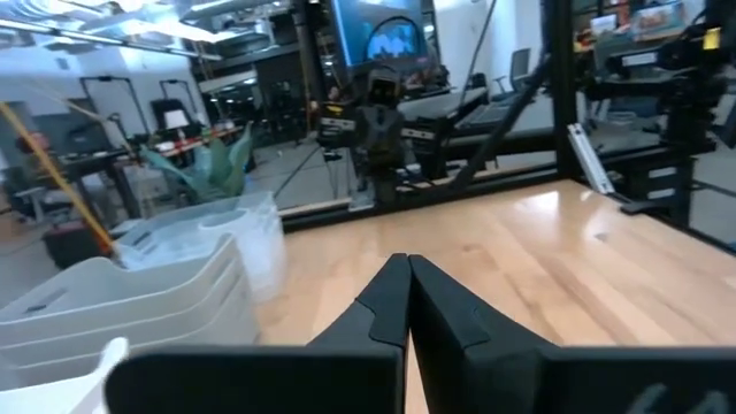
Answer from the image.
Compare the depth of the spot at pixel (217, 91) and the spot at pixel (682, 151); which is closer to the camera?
spot at pixel (682, 151)
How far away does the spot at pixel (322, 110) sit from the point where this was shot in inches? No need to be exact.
22
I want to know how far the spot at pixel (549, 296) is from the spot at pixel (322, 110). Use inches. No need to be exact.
16
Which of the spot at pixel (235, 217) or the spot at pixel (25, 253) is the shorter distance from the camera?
spot at pixel (235, 217)
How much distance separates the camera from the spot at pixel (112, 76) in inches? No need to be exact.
169
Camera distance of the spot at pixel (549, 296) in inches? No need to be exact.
16
